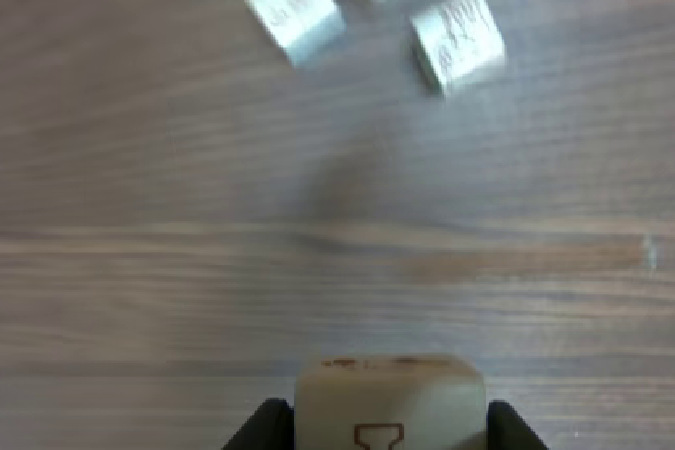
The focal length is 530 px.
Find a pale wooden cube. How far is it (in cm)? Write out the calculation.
Location: (389, 408)
Edges: (296, 447), (485, 444)
Size in the image = √((485 - 296)² + (447 - 444)²) = 189 px
Actual size ≈ 3.0 cm
Distance from the camera = focal length · actual size / size in the image = 530 · 3.0 / 189 = 8.4 cm
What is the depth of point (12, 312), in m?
0.269
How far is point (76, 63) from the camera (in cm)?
24.5
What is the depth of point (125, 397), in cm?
27.6
